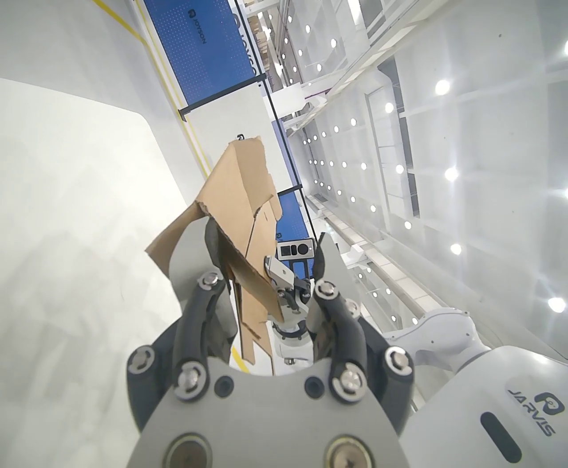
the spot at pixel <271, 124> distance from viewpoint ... 276 cm.
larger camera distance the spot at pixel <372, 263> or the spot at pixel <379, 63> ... The spot at pixel <372, 263>.
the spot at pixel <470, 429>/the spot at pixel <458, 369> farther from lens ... The spot at pixel <458, 369>.
